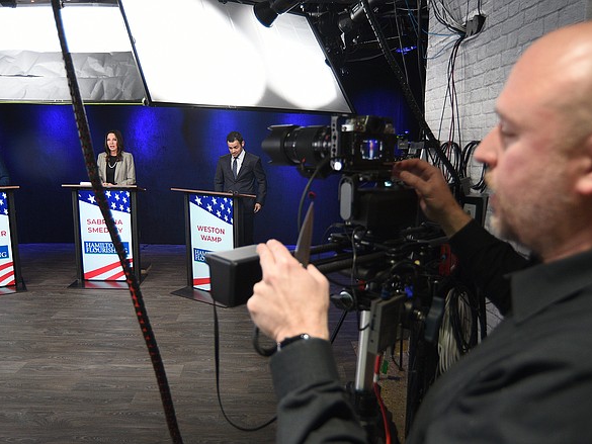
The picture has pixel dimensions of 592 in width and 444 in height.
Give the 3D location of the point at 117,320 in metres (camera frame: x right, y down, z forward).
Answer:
(-1.43, 0.79, 3.41)

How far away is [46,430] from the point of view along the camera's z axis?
6.64ft

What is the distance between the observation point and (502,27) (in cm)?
220

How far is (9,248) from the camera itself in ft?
12.9

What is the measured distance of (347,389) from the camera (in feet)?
3.71

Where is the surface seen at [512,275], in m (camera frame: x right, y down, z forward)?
(0.32, 0.08, 0.67)

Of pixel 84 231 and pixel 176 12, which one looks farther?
pixel 84 231

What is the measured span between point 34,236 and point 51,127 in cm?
167

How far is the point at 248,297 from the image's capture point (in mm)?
788

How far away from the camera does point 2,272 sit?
3.91m

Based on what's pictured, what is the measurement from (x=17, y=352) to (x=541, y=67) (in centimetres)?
327

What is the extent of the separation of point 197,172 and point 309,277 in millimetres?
6133

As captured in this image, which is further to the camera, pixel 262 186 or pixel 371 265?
pixel 262 186

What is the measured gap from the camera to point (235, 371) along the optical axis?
2669 millimetres

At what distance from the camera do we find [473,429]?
51cm

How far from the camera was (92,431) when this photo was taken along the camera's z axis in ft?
6.69

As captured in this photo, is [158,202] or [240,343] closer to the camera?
[240,343]

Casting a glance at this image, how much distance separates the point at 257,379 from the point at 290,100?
2309 millimetres

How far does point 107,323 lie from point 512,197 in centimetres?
335

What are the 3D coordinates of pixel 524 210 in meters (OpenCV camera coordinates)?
(0.32, -0.02, 0.62)

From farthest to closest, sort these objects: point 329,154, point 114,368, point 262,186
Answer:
point 262,186, point 114,368, point 329,154

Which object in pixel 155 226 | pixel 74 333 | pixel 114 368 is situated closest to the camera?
pixel 114 368

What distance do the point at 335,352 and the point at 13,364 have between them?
6.78 ft
